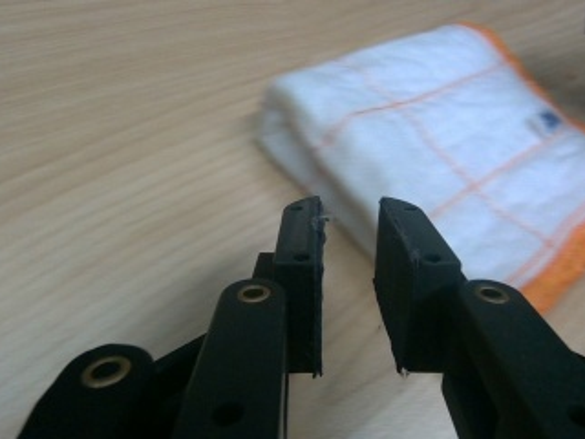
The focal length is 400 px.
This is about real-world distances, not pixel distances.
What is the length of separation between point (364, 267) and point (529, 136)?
98 millimetres

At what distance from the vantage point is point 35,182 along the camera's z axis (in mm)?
142

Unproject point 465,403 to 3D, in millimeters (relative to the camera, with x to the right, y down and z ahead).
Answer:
(29, 31, 66)

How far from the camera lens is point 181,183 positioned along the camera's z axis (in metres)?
0.151

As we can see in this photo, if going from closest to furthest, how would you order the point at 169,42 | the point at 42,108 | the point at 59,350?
the point at 59,350 < the point at 42,108 < the point at 169,42

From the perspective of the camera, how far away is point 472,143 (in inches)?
6.22

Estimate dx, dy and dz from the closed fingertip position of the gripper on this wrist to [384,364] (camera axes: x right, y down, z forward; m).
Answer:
(0.014, 0.039, 0.013)

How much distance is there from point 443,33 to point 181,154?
5.65 inches

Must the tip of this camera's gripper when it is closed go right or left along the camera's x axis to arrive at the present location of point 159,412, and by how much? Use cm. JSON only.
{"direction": "left", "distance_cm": 3.5}

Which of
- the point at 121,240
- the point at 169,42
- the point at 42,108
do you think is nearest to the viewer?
the point at 121,240

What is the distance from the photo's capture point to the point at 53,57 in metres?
0.175

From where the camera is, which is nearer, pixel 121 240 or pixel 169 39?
pixel 121 240

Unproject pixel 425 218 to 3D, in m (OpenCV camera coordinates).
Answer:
(0.030, 0.000, 0.089)

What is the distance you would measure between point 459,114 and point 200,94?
4.46 inches

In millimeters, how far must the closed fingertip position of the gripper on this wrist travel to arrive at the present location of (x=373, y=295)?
35

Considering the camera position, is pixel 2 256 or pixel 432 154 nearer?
pixel 2 256

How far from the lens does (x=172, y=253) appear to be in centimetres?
13.5

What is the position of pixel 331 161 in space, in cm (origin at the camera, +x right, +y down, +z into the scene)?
(1.4, -2.0, 13.9)

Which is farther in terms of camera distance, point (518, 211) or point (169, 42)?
point (169, 42)

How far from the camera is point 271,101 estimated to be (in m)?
0.151

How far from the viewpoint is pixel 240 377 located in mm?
53

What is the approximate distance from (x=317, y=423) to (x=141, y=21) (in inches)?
7.74

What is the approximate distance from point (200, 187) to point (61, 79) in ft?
0.258

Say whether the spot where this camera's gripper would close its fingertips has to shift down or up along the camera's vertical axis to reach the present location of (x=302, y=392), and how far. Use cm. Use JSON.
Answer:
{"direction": "down", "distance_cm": 4.4}

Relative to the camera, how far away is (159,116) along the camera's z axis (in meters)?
0.167

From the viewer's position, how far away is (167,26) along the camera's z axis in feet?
0.655

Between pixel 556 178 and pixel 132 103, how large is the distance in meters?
0.178
